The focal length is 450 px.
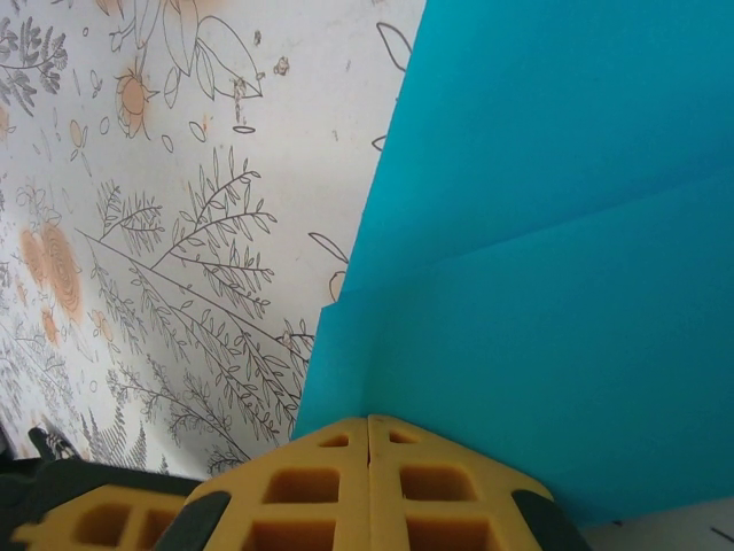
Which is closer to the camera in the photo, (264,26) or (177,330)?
(264,26)

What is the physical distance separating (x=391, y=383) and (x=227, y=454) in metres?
0.081

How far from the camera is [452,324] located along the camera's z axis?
0.075 metres

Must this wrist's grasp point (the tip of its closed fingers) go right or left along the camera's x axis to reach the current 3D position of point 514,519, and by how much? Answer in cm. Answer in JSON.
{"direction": "right", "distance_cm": 1.8}

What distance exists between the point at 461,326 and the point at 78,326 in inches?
8.07

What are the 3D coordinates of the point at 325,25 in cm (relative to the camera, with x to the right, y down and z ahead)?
(-0.8, -4.3, 7.9)

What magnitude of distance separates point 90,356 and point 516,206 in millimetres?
215

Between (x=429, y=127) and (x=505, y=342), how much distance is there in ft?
0.115

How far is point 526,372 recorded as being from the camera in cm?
6.8

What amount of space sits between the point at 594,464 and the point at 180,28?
122 millimetres

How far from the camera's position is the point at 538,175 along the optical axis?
0.200ft

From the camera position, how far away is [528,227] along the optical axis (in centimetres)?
6.3

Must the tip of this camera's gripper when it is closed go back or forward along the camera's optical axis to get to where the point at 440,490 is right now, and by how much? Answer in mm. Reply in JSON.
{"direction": "back", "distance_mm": 20}

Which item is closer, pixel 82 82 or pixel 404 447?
pixel 404 447

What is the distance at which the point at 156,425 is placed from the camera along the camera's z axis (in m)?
0.174

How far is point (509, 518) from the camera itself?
58mm

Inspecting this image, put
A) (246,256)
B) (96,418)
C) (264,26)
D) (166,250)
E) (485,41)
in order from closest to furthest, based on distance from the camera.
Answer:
(485,41), (264,26), (246,256), (166,250), (96,418)

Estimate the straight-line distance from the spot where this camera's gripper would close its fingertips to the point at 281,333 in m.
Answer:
0.032

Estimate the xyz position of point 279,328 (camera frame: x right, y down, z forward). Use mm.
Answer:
(-21, 13, 108)

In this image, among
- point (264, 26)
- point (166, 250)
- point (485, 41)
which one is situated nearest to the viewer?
point (485, 41)

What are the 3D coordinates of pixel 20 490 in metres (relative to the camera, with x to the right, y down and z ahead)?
(-0.077, 0.048, 0.099)

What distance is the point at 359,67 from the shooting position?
0.076 meters

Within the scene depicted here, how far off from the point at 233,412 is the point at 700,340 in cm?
11.6

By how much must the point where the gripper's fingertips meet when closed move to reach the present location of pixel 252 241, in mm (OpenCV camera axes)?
(-28, -42, 13)

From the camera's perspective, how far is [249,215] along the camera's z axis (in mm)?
105

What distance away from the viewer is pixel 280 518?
0.194ft

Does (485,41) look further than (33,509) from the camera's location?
No
